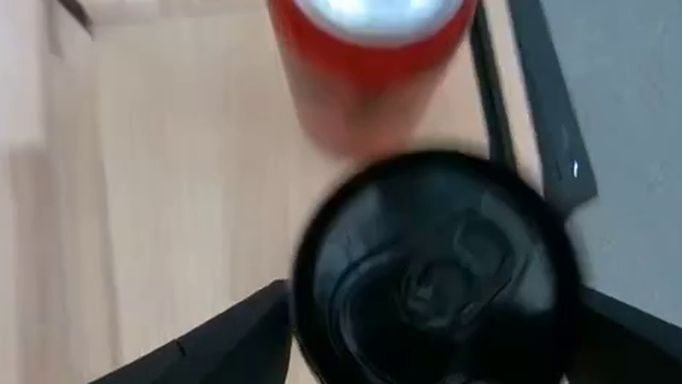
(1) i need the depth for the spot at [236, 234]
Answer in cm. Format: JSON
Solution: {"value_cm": 24.1}
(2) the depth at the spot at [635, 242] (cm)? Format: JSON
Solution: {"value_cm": 115.3}
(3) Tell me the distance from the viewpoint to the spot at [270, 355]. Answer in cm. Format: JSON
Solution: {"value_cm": 9.0}
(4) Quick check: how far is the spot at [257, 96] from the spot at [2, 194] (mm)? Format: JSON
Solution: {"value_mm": 161}
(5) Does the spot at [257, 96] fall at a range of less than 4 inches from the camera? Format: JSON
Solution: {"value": false}
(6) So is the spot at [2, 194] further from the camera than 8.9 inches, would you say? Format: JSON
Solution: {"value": true}
